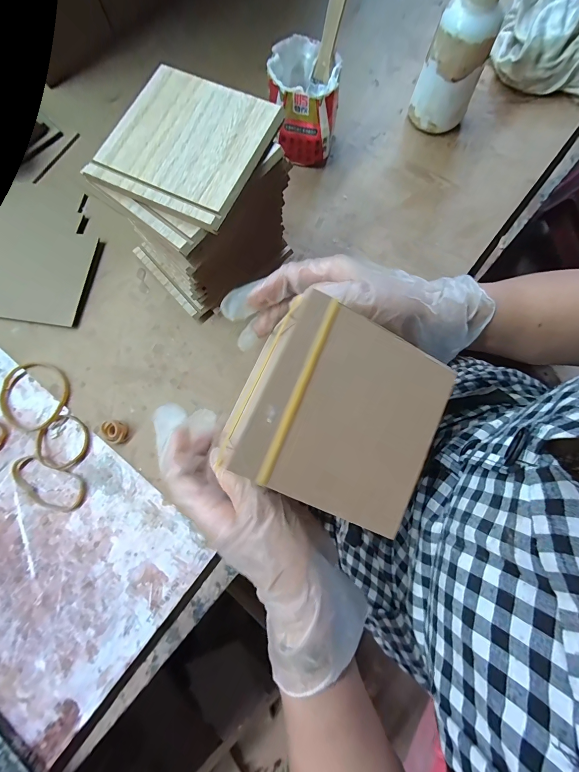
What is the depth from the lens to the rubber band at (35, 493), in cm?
29.0
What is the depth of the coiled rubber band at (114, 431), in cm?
29.2
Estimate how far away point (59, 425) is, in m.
0.295
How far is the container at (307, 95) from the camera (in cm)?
32.7
